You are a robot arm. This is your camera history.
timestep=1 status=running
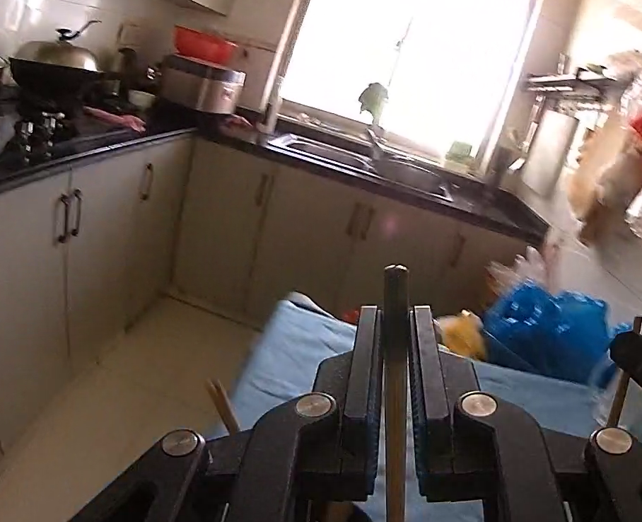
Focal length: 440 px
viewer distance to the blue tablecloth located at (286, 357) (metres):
0.62
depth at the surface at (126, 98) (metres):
1.57
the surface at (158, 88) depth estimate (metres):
1.59
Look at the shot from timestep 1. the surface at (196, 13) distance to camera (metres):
1.94
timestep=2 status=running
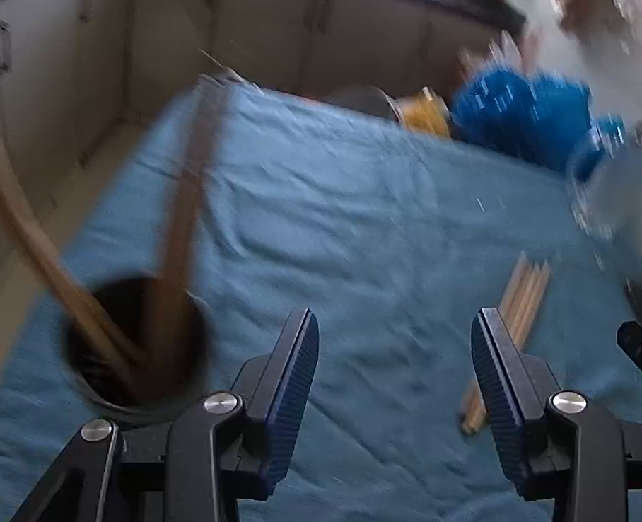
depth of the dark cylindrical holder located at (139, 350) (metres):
0.23
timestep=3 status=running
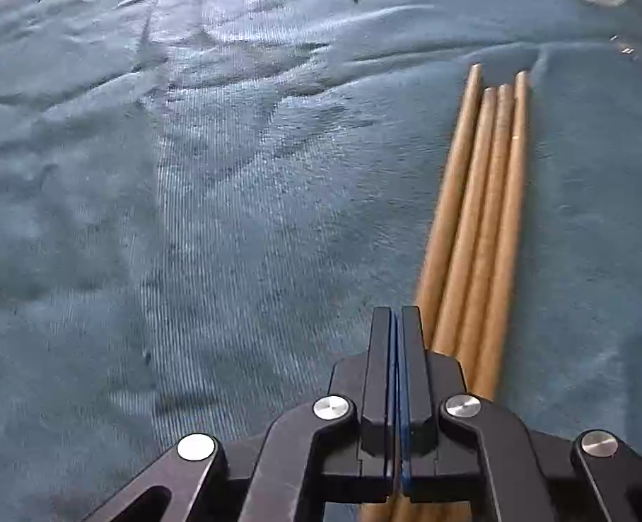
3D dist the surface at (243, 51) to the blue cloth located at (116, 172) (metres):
0.09
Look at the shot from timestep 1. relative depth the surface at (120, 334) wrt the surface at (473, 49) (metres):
-0.37
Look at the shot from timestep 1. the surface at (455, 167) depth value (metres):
2.07
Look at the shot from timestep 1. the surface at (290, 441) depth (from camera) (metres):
0.07
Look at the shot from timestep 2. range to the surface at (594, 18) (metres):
0.83
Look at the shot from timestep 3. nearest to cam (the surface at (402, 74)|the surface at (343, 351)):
surface at (343, 351)
